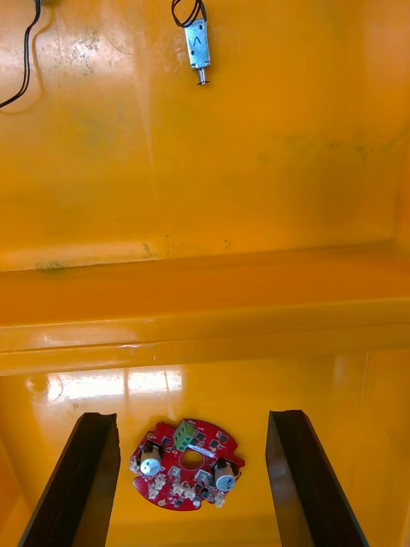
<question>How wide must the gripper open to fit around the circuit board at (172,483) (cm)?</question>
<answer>Roughly 8.1 cm.</answer>
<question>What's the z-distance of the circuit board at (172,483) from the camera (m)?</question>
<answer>It's 0.279 m away.</answer>
